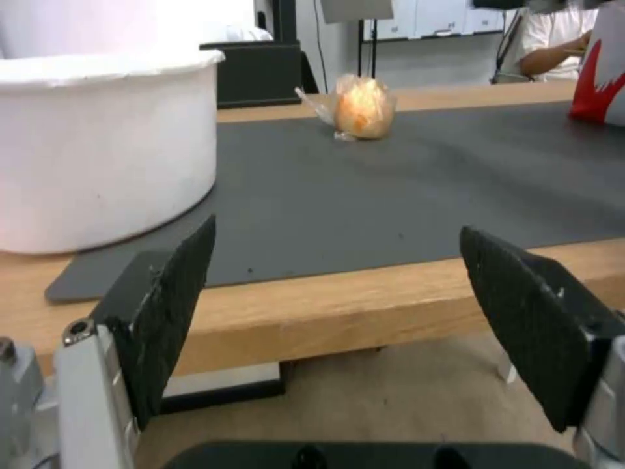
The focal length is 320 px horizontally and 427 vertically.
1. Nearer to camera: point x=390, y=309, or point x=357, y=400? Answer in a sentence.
Point x=390, y=309 is in front.
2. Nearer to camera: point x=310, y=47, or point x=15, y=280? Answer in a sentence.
Point x=15, y=280 is in front.
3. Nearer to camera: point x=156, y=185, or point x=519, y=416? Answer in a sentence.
Point x=156, y=185 is in front.
